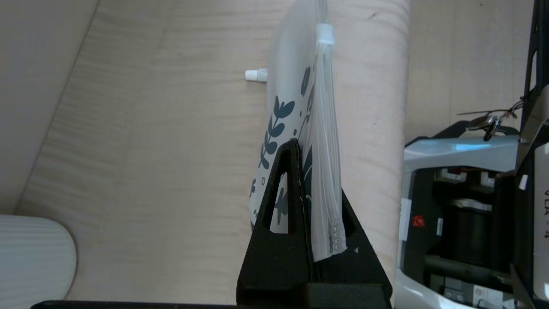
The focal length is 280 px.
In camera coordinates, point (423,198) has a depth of 0.717 m.
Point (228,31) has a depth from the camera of 0.294 m.
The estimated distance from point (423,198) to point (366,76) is 0.578 m.
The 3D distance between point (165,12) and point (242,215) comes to 0.243 m.
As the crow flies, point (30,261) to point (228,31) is 0.265 m.
